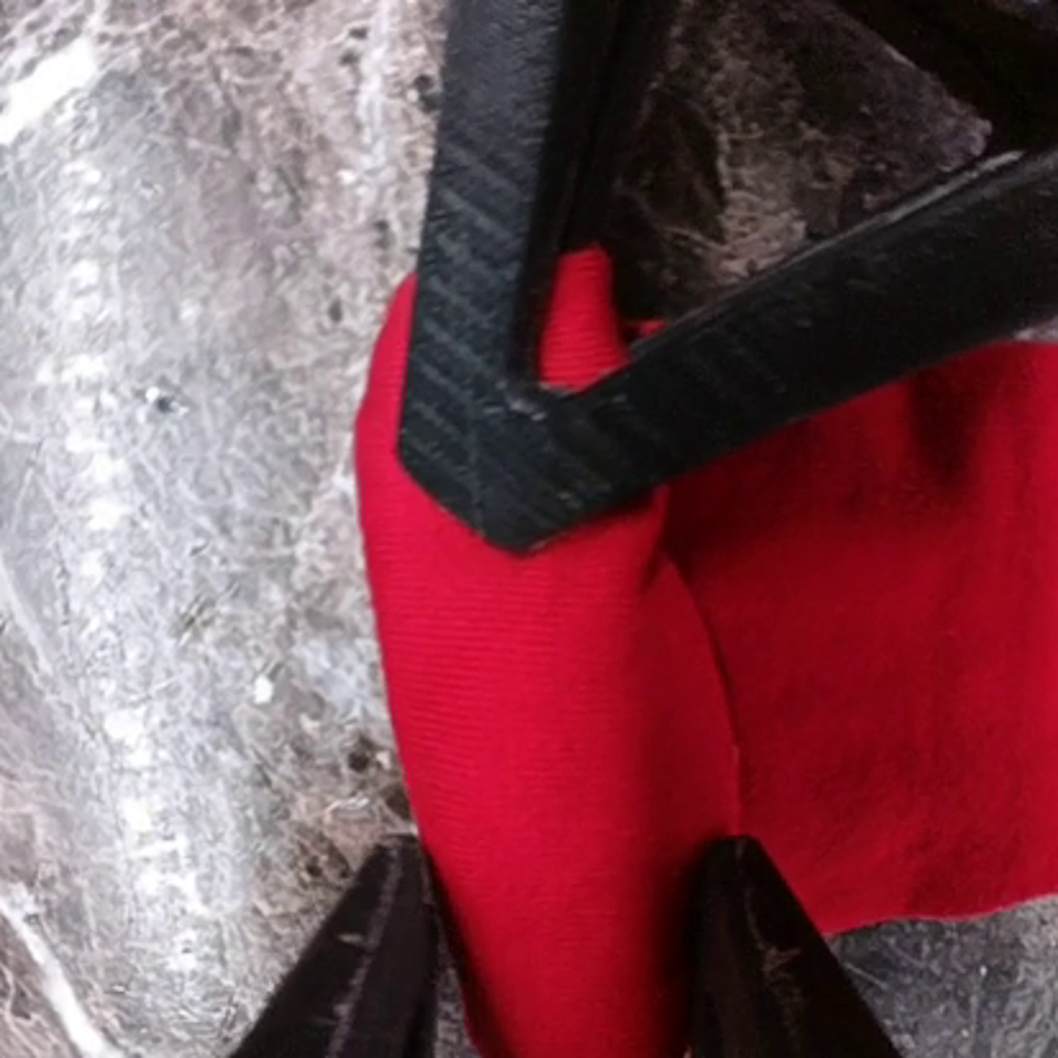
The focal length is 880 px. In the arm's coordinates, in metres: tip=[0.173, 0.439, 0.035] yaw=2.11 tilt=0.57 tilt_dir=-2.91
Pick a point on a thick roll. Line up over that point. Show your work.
Thick roll: at (546, 728)
Where the gripper would land: (567, 889)
Offset right in the picture: about -0.002 m
Offset up in the picture: about 0.016 m
Picture right, in the arm's axes = (cos(yaw), sin(yaw)) = (cos(2.11), sin(2.11)) = (-0.513, 0.858)
Picture up, in the arm's axes = (-sin(yaw), cos(yaw)) = (-0.858, -0.513)
Move = offset right * picture right + offset up * picture up = -0.002 * (-0.513, 0.858) + 0.016 * (-0.858, -0.513) = (-0.013, -0.010) m
Goal = tip + move = (0.173, 0.439) + (-0.013, -0.010) = (0.160, 0.429) m
Length of the move = sqrt((-0.013)^2 + (-0.010)^2) = 0.016 m
Already lined up (within 0.02 m)? 0.016 < 0.02, so yes
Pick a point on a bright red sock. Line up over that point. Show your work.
Bright red sock: at (992, 623)
Where the gripper would land: (567, 889)
Offset right in the picture: about 0.059 m
Offset up in the picture: about 0.022 m
Picture right, in the arm's axes = (cos(yaw), sin(yaw)) = (cos(2.11), sin(2.11)) = (-0.513, 0.858)
Picture up, in the arm's axes = (-sin(yaw), cos(yaw)) = (-0.858, -0.513)
Move = offset right * picture right + offset up * picture up = 0.059 * (-0.513, 0.858) + 0.022 * (-0.858, -0.513) = (-0.049, 0.039) m
Goal = tip + move = (0.173, 0.439) + (-0.049, 0.039) = (0.124, 0.478) m
Length of the move = sqrt((-0.049)^2 + 0.039^2) = 0.063 m
Already lined up (within 0.02 m)? 0.063 >= 0.02, so no
